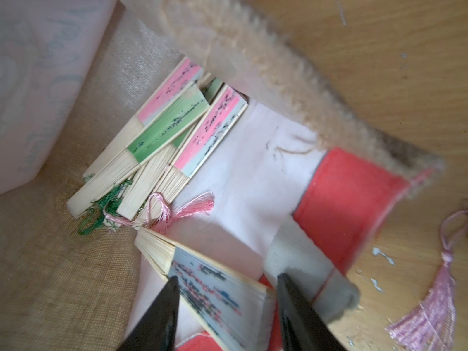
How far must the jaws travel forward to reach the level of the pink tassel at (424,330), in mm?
Approx. 20 mm.

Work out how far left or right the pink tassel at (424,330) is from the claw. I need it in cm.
Probably 14.9 cm right.

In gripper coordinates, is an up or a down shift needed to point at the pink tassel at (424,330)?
It's down in the gripper's frame.

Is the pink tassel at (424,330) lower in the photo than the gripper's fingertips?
Yes.

